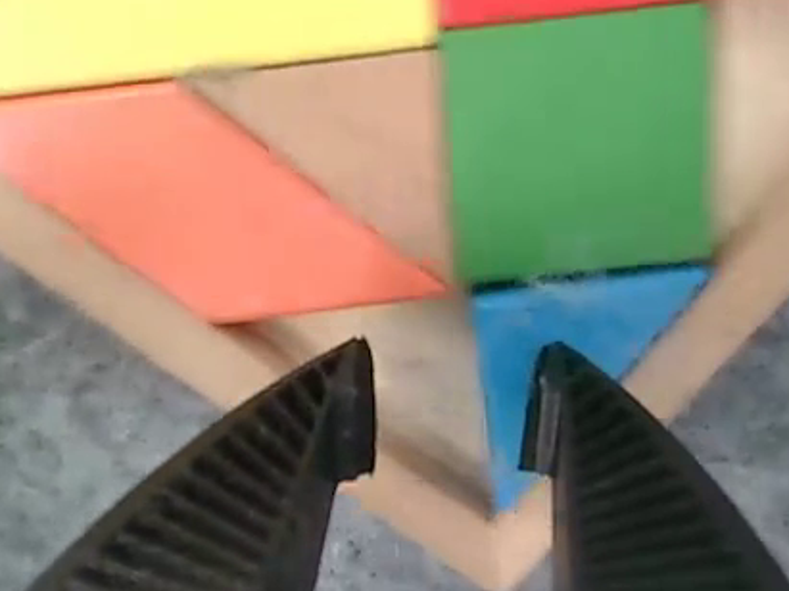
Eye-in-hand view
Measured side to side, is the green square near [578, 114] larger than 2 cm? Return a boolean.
True
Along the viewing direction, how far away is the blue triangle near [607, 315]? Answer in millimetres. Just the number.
142
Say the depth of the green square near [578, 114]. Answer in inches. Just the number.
5.3
